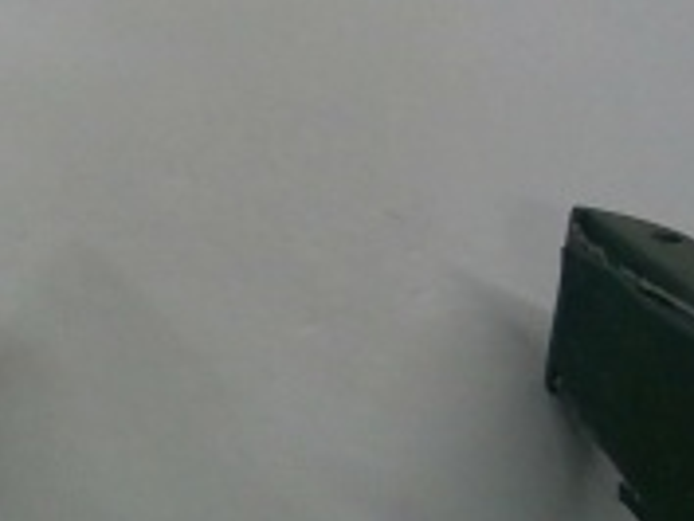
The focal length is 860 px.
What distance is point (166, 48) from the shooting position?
0.434ft

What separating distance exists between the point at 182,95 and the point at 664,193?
76 mm

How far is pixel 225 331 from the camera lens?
119mm

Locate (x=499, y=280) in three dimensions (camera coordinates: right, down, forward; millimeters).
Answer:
(22, 3, 130)

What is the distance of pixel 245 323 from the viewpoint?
0.394 feet

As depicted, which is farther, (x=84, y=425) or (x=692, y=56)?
(x=692, y=56)

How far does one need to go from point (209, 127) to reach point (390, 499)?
6.1 cm

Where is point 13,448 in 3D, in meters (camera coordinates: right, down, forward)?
(-0.039, 0.022, 0.097)

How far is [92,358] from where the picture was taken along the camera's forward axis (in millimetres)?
113

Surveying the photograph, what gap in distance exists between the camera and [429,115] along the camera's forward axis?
0.450 feet

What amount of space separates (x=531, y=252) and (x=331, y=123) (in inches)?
1.40

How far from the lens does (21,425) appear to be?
9.8 centimetres

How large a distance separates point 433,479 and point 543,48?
75 millimetres

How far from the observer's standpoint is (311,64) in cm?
13.7

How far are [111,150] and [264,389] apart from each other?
0.043 metres

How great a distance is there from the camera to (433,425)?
12.0cm

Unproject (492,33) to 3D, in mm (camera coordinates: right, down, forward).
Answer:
(24, -39, 149)

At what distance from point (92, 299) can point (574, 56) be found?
9.0 centimetres

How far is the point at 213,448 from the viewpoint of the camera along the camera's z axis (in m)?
0.112
